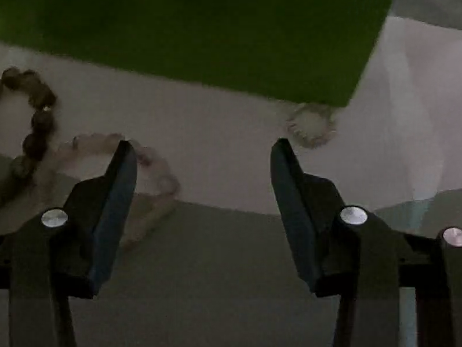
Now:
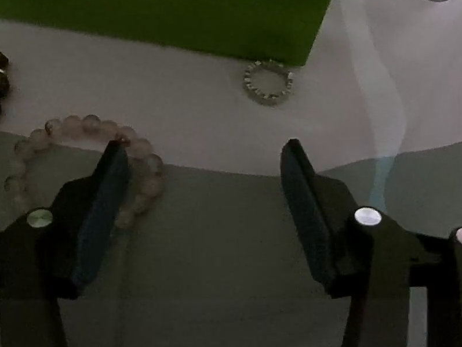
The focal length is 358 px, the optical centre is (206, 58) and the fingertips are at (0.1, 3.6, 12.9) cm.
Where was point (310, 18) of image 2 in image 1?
[354, 62]
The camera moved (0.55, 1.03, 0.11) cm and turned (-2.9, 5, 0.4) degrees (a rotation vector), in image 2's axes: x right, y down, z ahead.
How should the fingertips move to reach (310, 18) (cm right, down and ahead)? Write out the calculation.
Same point in image 1: (354, 62)
Lens distortion: small
Without the rotation = (354, 62) rotated by (2.9, -5, -0.4) degrees = (319, 43)
Disparity in y = 43 - 18 = 25 px
Pixels from centre = 43 - 58 = -15 px
Depth = (focal length · move down - pixels from centre · move ahead) / disparity = (358 · 1.03 - (-15) · 0.11) / 25 = (368.74 - (-1.65)) / 25 = 370.39 / 25 = 14.8 cm
Right of the camera ≈ 4.5 cm
Down from the camera ≈ -1.7 cm
Offset = (right, down, depth) - fingertips = (4.5, -1.7, 14.8) - (0.1, 3.6, 12.9) = (4.4, -5.3, 1.9) cm
Between the fingers? no
